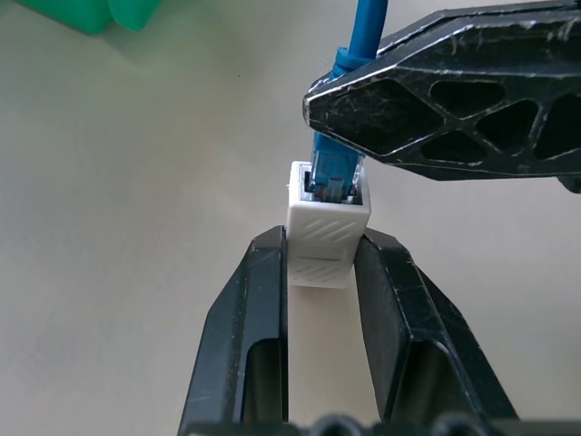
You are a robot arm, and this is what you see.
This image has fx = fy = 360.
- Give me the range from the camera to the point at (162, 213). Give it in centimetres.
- 11.4 cm
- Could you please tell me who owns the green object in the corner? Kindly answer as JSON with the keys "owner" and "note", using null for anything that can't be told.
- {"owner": null, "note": "The owner can't be told from a photo."}
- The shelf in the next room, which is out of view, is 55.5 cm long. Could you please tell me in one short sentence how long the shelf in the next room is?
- The shelf in the next room is 55.5 cm long.
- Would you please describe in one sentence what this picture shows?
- A blue cable is plugged into a small white connector, with black robot gripper fingers around them above a plain, light-coloured surface.
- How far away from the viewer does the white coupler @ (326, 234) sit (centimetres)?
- 9.1 cm
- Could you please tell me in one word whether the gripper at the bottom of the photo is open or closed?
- Closed
